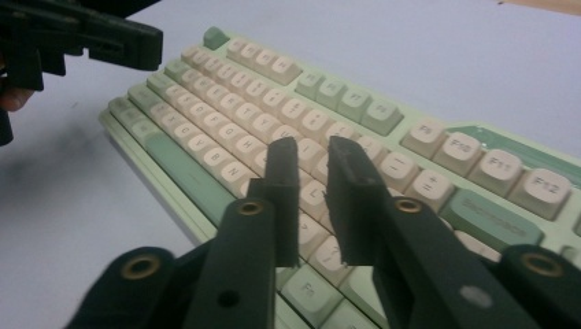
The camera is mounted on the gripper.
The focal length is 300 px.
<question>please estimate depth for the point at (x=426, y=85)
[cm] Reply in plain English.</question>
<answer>Looking through the camera, the point at (x=426, y=85) is about 23.8 centimetres away.</answer>
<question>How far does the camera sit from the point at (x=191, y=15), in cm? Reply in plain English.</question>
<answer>From the lens, the point at (x=191, y=15) is about 39.7 centimetres away.</answer>
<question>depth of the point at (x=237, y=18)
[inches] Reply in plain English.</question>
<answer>The z-distance from the camera to the point at (x=237, y=18) is 14.5 inches.</answer>
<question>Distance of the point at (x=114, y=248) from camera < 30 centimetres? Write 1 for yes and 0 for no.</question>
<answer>1</answer>
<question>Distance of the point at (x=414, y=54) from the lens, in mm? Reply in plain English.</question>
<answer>The estimated depth of the point at (x=414, y=54) from the camera is 267 millimetres.</answer>
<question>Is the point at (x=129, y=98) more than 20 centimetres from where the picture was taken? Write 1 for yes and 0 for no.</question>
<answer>1</answer>
